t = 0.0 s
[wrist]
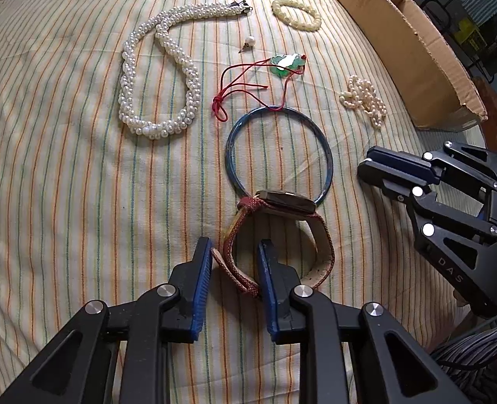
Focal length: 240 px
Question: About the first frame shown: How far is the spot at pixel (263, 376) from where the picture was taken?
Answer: I'd estimate 11.4 cm.

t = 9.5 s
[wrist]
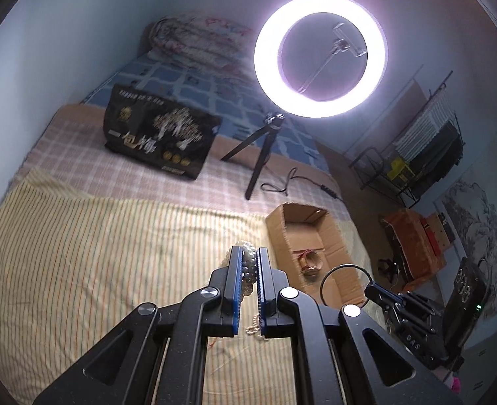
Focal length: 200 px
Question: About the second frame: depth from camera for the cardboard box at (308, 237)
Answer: 48.7 cm, roughly.

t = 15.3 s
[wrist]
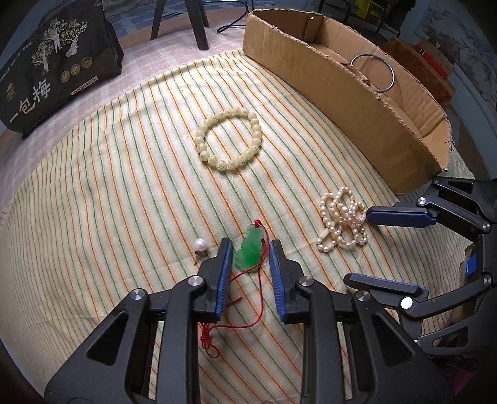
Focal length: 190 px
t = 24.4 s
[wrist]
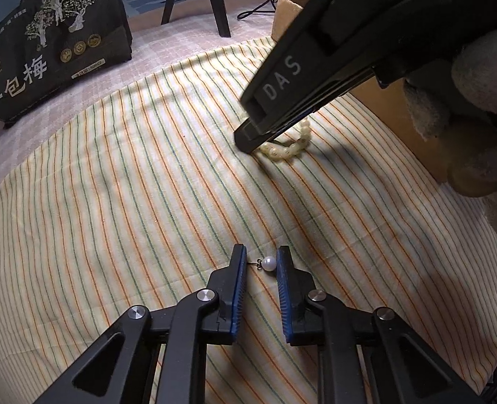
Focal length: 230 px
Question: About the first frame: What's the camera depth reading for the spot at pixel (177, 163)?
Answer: That's 12.4 cm.

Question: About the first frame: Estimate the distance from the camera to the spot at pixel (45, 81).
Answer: Looks like 10.2 cm.

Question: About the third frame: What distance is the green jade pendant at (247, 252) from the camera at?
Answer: 12.0 cm, roughly.

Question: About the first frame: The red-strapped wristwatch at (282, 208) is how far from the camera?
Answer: About 11.5 cm from the camera.

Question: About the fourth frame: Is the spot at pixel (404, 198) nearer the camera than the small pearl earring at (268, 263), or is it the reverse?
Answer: That's the small pearl earring at (268, 263).

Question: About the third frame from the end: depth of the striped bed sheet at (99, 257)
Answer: About 24.1 cm from the camera.

